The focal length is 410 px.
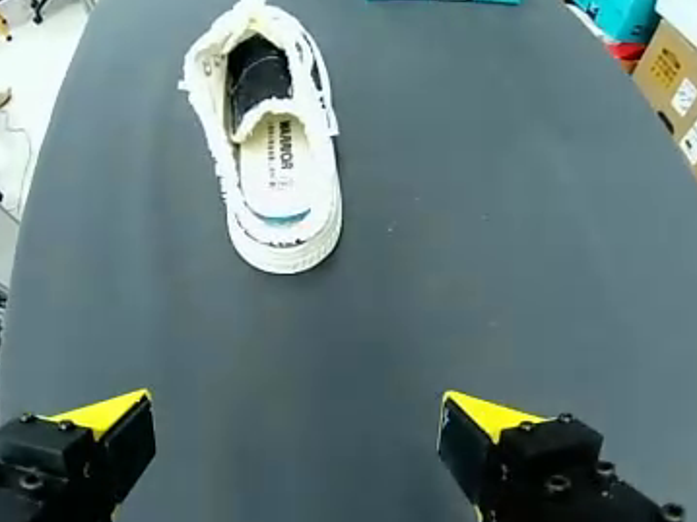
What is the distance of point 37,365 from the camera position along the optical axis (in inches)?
8.94

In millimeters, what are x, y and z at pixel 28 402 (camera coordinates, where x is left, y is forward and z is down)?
(225, 214, 108)

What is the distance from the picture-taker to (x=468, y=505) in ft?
0.70

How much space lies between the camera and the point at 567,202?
309mm

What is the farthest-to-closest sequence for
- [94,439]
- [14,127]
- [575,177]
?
[14,127], [575,177], [94,439]

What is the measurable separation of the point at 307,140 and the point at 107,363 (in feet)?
0.66

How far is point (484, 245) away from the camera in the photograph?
0.941 ft

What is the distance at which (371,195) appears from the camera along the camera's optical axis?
300 mm

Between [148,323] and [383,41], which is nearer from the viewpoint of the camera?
[148,323]

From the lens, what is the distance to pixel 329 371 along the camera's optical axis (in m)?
0.24

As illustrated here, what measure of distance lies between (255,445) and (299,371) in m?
0.05

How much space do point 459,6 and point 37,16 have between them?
288.8cm

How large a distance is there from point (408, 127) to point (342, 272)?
144 mm

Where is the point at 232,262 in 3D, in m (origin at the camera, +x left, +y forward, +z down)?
(0.079, 0.271, 0.002)

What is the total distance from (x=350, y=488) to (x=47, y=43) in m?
2.66

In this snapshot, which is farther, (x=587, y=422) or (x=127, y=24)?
(x=127, y=24)

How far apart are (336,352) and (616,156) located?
1.094 feet

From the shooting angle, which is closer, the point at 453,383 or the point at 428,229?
the point at 453,383

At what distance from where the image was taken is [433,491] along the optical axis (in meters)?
0.22

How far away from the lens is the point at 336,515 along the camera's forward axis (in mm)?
208

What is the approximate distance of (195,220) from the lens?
0.28 meters

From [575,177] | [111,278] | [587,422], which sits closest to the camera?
[587,422]

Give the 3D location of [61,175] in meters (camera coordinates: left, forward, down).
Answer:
(0.258, 0.298, -0.076)
